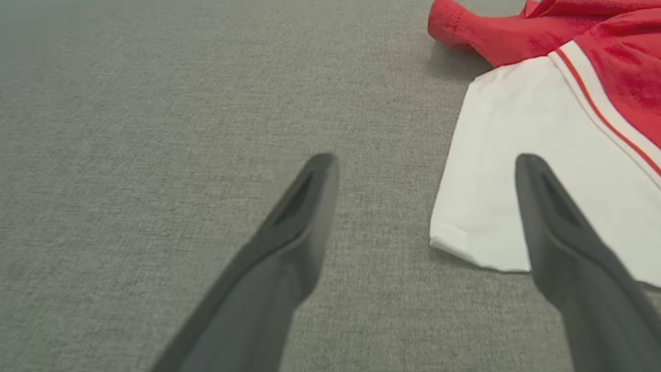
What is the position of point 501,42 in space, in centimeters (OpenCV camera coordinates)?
(10.1, -8.6, 24.7)

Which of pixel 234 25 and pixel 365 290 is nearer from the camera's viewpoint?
pixel 365 290

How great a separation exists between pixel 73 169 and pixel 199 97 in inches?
2.96

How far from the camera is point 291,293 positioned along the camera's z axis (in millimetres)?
83

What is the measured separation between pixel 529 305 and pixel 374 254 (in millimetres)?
65

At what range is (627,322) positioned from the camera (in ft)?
0.19

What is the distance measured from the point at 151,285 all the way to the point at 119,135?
104mm

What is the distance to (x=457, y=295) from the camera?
175 mm

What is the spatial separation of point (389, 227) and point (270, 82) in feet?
0.44

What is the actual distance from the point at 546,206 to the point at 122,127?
0.794 ft

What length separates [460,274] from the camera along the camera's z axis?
0.591 ft

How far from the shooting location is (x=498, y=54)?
0.823ft

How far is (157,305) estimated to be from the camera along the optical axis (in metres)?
0.19

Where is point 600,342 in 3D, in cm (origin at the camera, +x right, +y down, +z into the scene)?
(3.9, 2.3, 6.1)

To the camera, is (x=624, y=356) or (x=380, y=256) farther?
(x=380, y=256)

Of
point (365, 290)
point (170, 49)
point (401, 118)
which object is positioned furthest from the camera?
point (170, 49)

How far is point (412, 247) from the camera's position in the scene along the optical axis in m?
0.19

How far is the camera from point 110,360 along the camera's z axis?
6.97 inches

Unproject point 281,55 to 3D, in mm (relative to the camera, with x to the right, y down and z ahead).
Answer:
(-32, -90, 310)

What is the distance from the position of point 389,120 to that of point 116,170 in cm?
14.0

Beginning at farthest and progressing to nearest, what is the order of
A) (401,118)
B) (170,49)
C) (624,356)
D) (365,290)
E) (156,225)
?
(170,49) > (401,118) > (156,225) > (365,290) > (624,356)

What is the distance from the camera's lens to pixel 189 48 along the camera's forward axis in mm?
328
